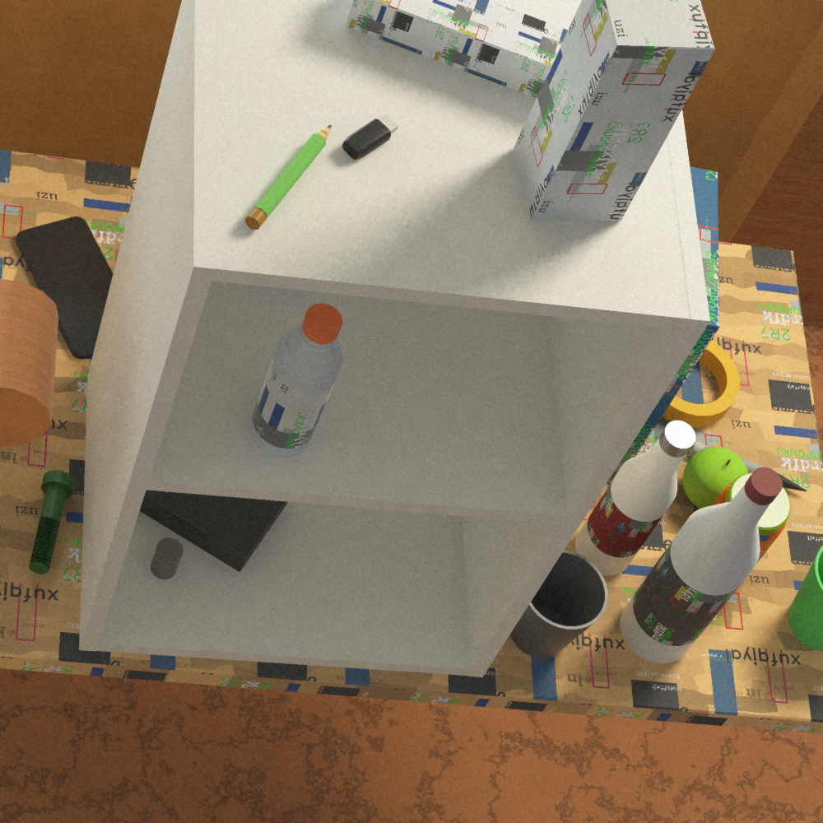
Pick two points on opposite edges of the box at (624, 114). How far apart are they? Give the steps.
Actual size ≈ 10.0 cm
Endpoints: (545, 78), (667, 134)
Size in pixels = √((667 - 545)² + (134 - 78)²) = 134 px
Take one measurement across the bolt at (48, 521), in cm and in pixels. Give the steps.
Actual size ≈ 10.4 cm
Endpoints: (36, 572), (61, 470)
Size in pixels = √((61 - 36)² + (572 - 470)²) = 105 px
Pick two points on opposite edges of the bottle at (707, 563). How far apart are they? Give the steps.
Actual size ≈ 7.4 cm
Endpoints: (674, 538), (737, 586)
Size in pixels = √((737 - 674)² + (586 - 538)²) = 79 px
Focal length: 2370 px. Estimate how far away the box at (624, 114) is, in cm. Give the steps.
Depth = focal length · actual size / size in pixels = 2370 · 10.0 / 134 = 176.9 cm
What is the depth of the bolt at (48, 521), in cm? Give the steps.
Depth = focal length · actual size / size in pixels = 2370 · 10.4 / 105 = 234.7 cm
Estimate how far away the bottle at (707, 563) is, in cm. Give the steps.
Depth = focal length · actual size / size in pixels = 2370 · 7.4 / 79 = 222.0 cm
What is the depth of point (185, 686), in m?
3.15
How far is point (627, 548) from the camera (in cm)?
233.9
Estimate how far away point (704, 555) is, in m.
2.19
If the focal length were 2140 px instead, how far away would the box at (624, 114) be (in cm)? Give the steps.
Depth = focal length · actual size / size in pixels = 2140 · 10.0 / 134 = 159.7 cm
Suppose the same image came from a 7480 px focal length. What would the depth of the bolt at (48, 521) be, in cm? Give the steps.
Depth = focal length · actual size / size in pixels = 7480 · 10.4 / 105 = 740.9 cm
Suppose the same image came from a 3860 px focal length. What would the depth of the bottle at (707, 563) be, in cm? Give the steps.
Depth = focal length · actual size / size in pixels = 3860 · 7.4 / 79 = 361.6 cm
